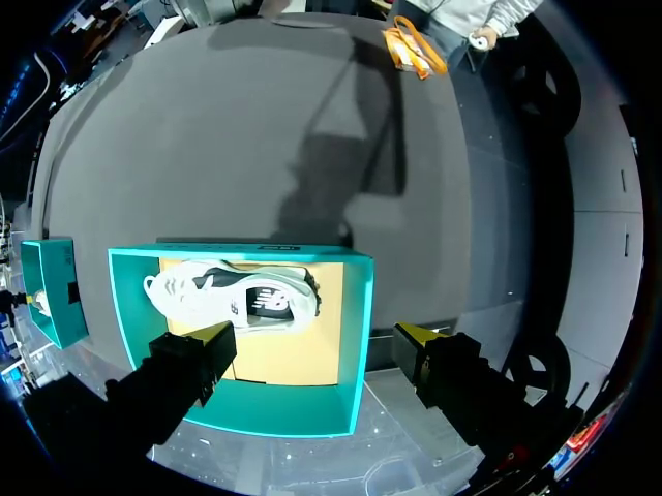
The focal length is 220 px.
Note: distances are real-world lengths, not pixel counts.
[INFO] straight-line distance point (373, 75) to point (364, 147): 7.3in.
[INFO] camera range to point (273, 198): 14.1in.
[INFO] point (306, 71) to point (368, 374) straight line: 25.0in.
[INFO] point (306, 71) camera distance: 13.3in.
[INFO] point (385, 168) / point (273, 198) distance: 8.1in.
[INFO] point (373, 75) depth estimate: 13.8in.
